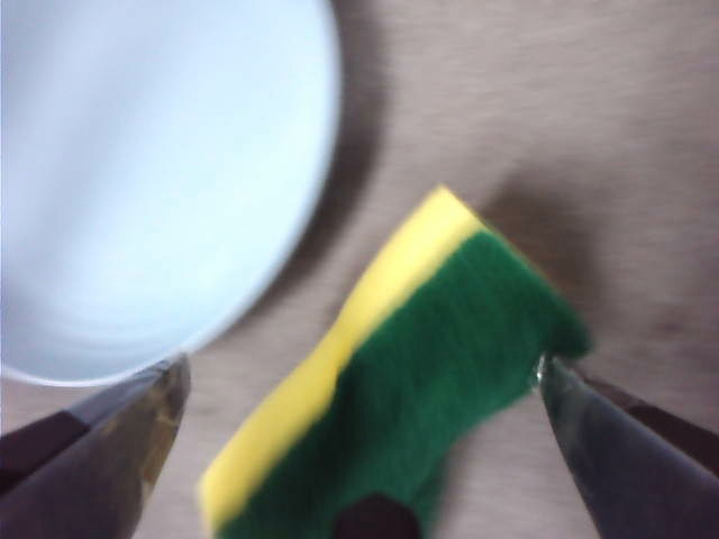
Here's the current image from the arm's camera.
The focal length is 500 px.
which one is more distant the spot at [652, 288] or the plate @ [147, 168]
Answer: the plate @ [147, 168]
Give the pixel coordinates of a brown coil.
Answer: I can't find the brown coil in this picture.
